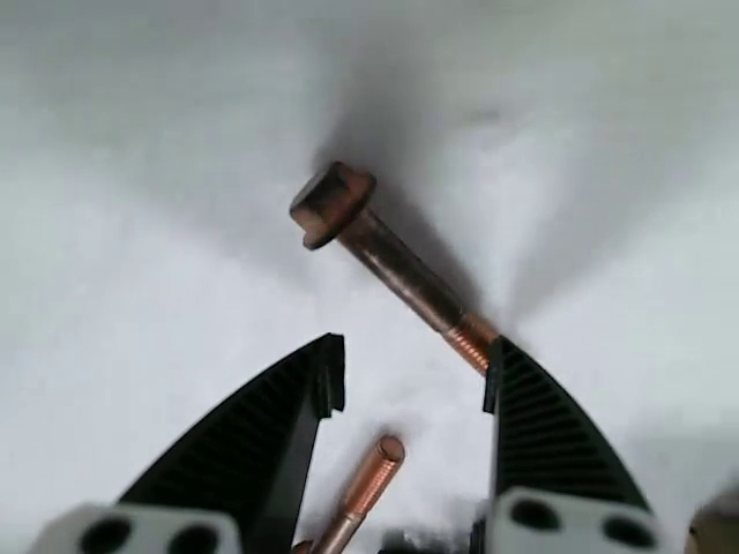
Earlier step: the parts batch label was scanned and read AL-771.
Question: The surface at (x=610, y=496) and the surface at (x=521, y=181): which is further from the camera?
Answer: The surface at (x=521, y=181)

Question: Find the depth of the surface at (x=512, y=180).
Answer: 3.9 in

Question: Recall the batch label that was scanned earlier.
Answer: AL-771

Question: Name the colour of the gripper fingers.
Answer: The gripper fingers are black.

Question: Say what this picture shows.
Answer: It shows a gripper's view of copper-toned bolts lying on a pale surface.

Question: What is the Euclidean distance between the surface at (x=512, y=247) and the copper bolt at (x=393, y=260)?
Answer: 1.0 in

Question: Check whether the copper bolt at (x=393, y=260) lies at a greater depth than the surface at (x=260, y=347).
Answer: Nope

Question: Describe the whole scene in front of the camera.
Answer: A flanged bolt with a copper tone lies diagonally on a pale surface, with the threaded end of another one visible near the bottom. Two black ridged gripper fingers on light-coloured mounts reach in from the lower edge. Soft shadows fall across the surface, and part of a brownish object shows at the lower right.

